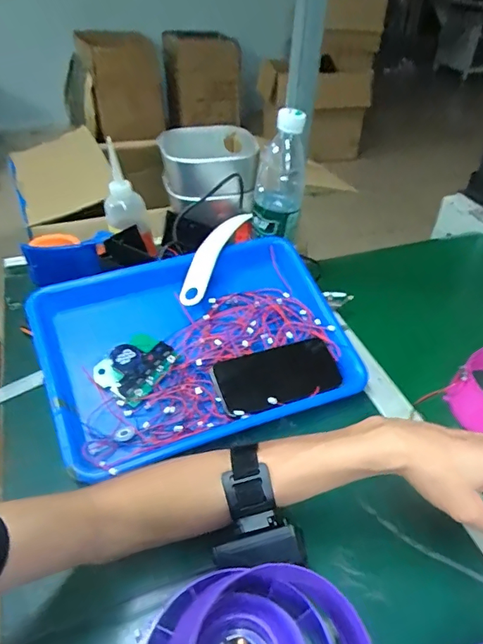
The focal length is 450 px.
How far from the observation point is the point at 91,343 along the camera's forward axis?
0.549 m

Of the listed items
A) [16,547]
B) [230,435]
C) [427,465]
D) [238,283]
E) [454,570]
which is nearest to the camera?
[16,547]

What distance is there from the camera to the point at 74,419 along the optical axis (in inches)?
18.16

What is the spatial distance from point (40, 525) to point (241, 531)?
0.142 meters

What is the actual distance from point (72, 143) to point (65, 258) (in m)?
0.565

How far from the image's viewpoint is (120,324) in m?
0.569

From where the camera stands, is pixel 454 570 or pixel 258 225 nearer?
pixel 454 570

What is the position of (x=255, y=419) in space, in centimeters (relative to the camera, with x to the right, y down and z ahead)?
(1.5, 10.2, 46.6)

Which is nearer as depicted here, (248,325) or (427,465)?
(427,465)

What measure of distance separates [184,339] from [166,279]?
8.5 cm

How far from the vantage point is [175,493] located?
0.338 meters

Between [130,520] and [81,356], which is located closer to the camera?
[130,520]

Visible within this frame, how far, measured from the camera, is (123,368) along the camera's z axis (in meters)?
0.512

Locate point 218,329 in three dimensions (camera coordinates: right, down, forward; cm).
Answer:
(-2.7, 1.1, 55.6)

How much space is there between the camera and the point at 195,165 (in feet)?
2.195

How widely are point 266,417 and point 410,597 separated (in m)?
0.213

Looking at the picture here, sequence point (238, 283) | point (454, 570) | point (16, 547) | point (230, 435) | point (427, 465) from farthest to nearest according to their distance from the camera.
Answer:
point (238, 283) > point (230, 435) > point (454, 570) > point (427, 465) > point (16, 547)

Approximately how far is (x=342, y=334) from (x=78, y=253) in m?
0.383

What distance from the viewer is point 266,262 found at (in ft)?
2.035

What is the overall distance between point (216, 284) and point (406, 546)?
370 mm

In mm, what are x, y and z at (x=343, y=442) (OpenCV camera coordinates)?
(78, 92, 331)

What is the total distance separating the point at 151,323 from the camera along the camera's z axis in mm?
583

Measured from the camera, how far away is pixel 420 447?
1.055 feet
